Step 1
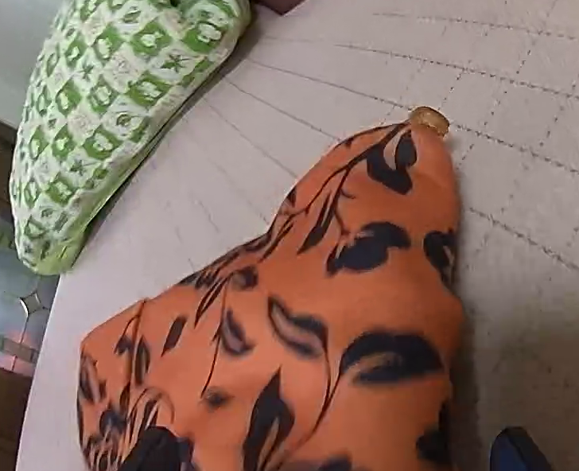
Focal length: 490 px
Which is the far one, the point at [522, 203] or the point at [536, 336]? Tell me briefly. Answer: That would be the point at [522, 203].
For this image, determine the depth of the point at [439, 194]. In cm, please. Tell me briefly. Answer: Depth: 17.4 cm.
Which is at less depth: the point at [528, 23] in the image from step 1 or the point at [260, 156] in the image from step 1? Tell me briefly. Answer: The point at [528, 23] in the image from step 1, by the look of it.
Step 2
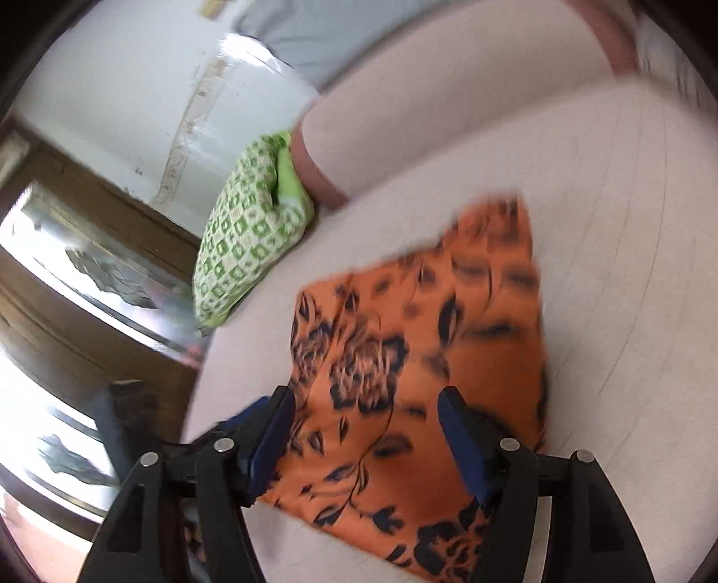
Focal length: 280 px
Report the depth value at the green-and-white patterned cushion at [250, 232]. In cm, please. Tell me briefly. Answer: 56.7 cm from the camera.
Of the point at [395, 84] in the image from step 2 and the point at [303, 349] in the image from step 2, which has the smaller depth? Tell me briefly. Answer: Pretty sure it's the point at [303, 349] in the image from step 2.
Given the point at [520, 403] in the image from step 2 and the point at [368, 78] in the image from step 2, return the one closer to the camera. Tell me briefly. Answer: The point at [520, 403] in the image from step 2 is closer to the camera.
